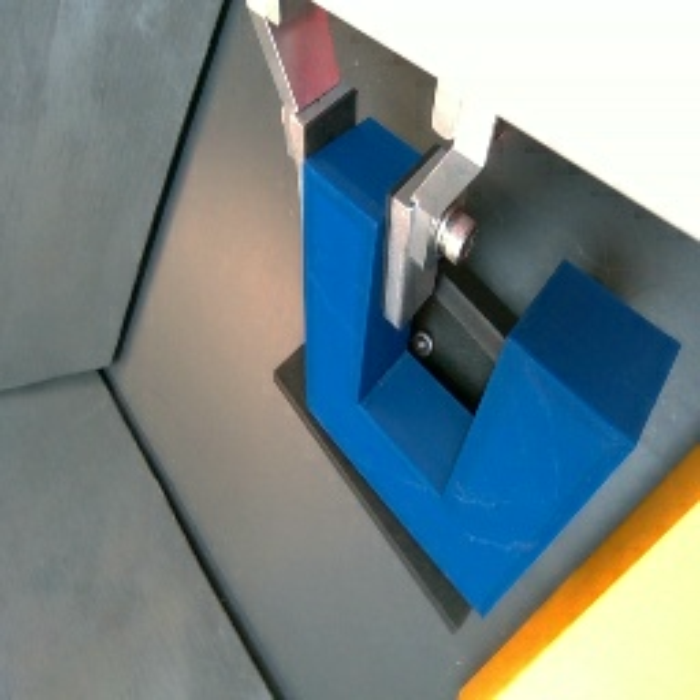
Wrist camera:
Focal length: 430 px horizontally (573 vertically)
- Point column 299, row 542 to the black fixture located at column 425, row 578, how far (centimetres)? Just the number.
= 10.3
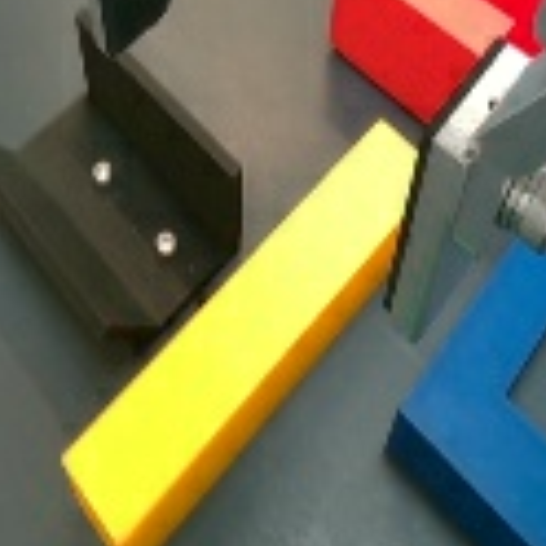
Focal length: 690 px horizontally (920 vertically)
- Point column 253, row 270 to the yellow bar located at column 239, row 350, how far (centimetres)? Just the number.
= 3.1
